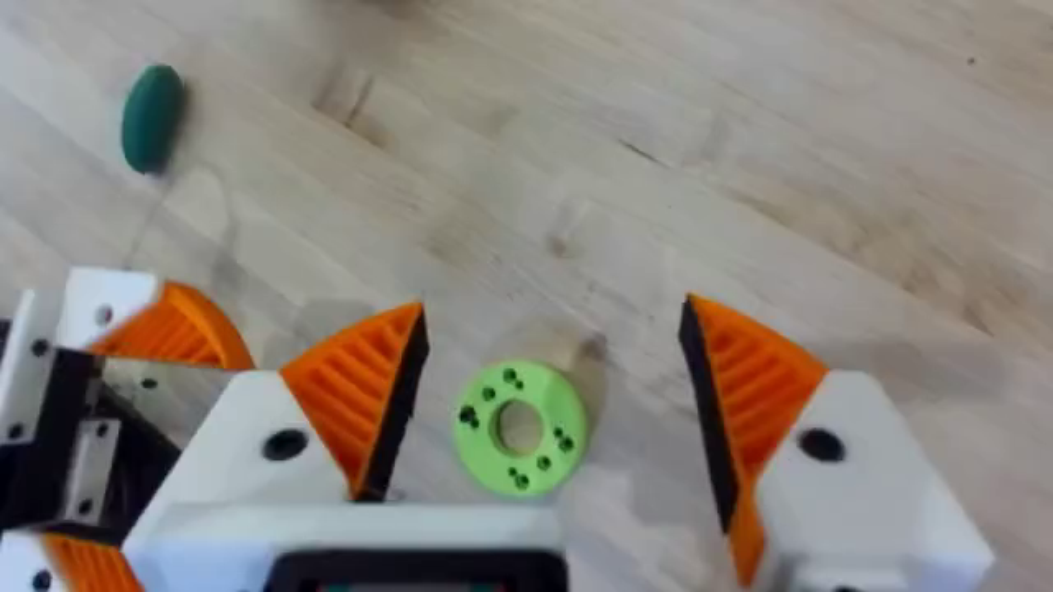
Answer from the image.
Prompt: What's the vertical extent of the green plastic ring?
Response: I'd say 0.8 inches.

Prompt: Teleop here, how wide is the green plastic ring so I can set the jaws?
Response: About 3.5 inches.

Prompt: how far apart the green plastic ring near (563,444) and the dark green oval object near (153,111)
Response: The distance is about 16.4 inches.

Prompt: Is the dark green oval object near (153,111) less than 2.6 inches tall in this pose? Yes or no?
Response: Yes.

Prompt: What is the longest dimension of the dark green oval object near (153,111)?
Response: 3.5 inches, roughly.

